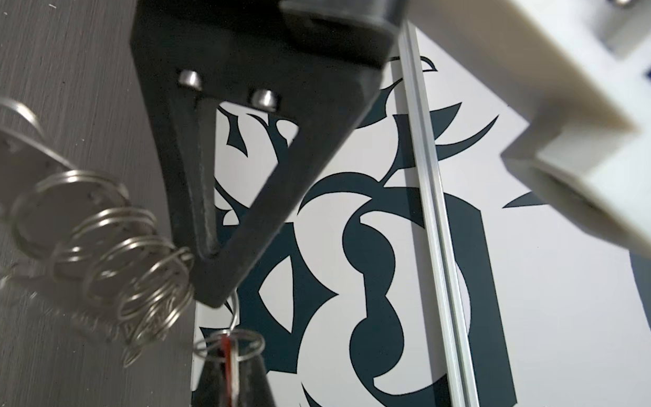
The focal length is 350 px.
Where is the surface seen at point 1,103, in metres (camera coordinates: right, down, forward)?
(-0.334, -0.096, 0.288)

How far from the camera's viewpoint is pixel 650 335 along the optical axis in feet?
1.727

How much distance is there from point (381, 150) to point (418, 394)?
0.343 meters

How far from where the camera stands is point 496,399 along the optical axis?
1.786 ft

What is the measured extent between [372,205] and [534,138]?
0.532m

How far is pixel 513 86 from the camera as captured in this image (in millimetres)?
104

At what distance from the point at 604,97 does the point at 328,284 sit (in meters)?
0.561

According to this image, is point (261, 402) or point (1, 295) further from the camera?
point (1, 295)

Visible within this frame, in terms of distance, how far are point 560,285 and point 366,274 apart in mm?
236

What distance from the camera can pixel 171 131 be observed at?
0.093m

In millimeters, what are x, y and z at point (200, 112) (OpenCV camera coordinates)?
(-39, -26, 102)

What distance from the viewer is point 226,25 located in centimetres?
8.2

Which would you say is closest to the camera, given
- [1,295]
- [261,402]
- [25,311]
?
[261,402]

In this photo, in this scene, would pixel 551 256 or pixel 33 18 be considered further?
pixel 551 256

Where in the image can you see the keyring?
[126,254]

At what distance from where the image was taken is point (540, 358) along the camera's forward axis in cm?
54.3

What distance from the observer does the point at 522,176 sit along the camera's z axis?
0.371 feet

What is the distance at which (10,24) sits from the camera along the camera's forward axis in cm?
30.0
